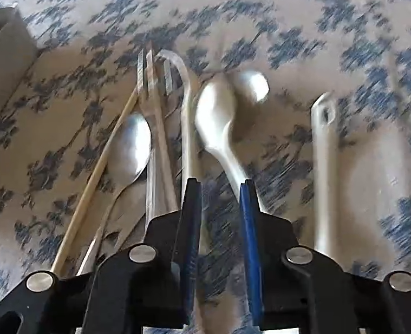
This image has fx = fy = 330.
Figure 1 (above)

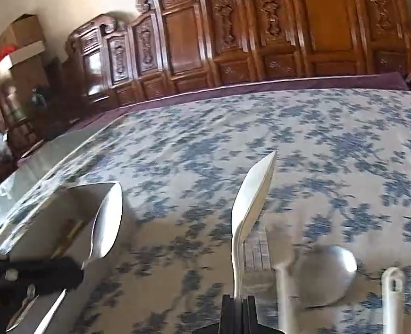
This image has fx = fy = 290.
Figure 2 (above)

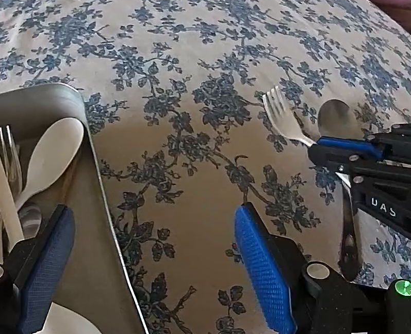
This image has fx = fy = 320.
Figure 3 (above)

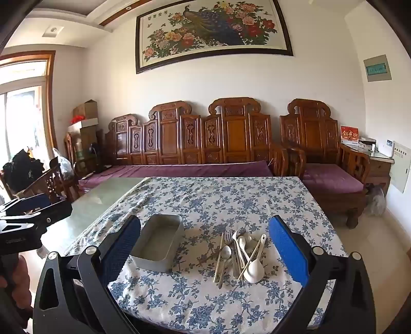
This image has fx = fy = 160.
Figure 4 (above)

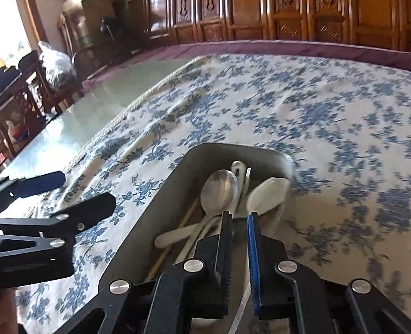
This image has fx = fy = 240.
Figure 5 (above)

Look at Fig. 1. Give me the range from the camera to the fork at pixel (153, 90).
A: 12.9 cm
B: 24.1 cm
B
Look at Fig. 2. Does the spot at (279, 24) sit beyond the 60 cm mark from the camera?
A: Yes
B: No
A
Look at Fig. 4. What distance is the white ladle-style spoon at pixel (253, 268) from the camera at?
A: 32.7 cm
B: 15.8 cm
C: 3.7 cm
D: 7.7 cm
A
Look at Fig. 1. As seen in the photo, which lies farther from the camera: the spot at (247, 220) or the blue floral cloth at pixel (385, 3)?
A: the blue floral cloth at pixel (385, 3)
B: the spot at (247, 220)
A
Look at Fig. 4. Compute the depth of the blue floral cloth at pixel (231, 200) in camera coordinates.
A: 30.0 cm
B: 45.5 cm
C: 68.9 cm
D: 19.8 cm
C
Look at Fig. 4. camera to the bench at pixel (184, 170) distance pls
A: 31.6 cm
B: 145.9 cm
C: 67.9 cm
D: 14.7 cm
B
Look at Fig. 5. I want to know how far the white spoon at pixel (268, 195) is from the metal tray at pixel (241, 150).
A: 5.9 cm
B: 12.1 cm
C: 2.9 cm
A
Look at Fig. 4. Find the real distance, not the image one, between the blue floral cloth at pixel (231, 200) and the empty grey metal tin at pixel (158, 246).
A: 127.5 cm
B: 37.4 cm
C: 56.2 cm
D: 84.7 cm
B
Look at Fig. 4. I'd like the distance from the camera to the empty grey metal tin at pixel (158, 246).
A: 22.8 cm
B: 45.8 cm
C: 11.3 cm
B
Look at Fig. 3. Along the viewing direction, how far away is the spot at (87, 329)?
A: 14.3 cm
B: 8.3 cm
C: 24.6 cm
A
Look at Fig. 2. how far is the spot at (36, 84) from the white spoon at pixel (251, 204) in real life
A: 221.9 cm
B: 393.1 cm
A
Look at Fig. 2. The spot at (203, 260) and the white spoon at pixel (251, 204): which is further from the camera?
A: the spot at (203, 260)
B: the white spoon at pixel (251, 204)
A
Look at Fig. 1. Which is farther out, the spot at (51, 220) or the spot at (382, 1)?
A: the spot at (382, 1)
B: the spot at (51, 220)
A
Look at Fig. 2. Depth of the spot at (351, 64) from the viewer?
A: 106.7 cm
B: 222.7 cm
A
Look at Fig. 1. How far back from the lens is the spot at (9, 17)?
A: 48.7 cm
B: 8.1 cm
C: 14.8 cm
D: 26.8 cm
D
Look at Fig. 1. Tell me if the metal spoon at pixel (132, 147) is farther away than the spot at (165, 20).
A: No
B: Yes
A
